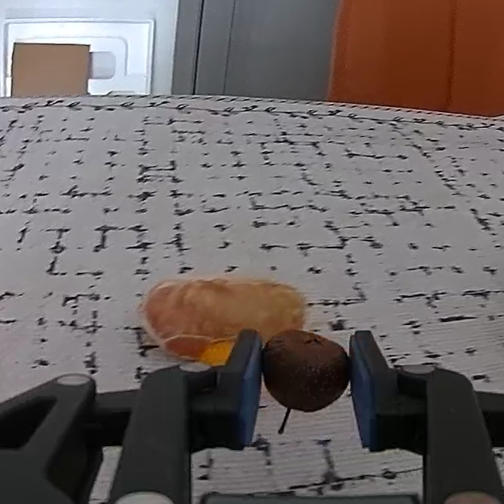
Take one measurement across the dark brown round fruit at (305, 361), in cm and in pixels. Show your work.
Actual size ≈ 2.0 cm
Endpoints: (305, 331), (305, 411)
Size in the image = 411 − 331 = 80 px
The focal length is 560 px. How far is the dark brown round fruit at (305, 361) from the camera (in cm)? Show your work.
Distance = focal length × actual size / size in the image = 560 × 2.0 / 80 = 14.0 cm
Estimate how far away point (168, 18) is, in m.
1.572
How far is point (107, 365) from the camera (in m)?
0.216
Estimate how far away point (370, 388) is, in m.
0.107
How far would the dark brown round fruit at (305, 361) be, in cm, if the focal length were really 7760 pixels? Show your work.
Distance = focal length × actual size / size in the image = 7760 × 2.0 / 80 = 194.0 cm
